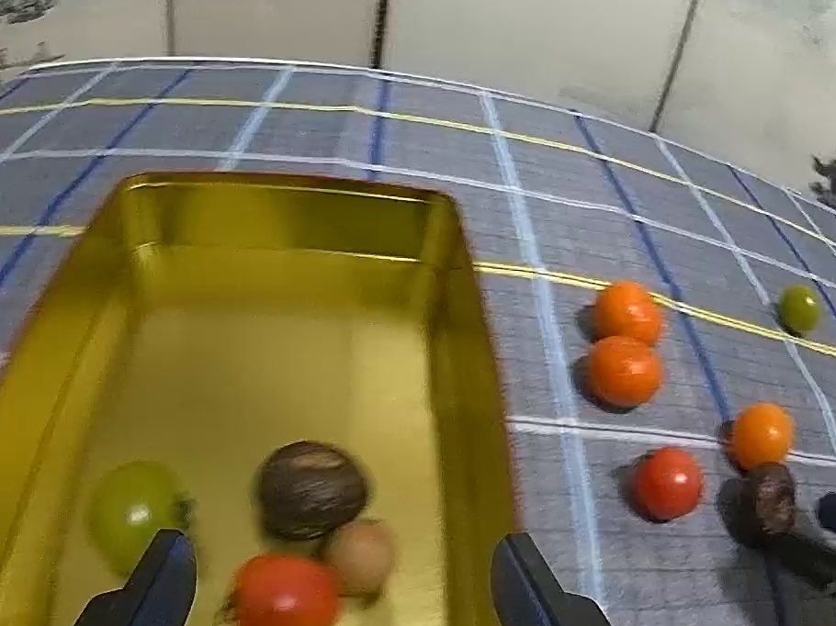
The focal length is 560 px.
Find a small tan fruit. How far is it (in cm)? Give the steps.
Pixel: (362, 556)
Edge pixels: (326, 550), (394, 565)
Size in pixels = sqrt((394 - 326)^2 + (565 - 550)^2) = 70 px
Physical size ≈ 2.2 cm
Distance = focal length * physical size / size in pixels = 560 * 2.2 / 70 = 17.6 cm
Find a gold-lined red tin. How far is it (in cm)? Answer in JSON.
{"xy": [435, 249], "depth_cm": 29.3}
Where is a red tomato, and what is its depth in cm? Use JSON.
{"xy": [288, 602], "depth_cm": 15.8}
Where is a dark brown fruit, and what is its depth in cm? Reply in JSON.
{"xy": [311, 501], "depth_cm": 18.2}
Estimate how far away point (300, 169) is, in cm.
37.7
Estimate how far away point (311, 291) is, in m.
0.289
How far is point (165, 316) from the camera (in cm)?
26.9
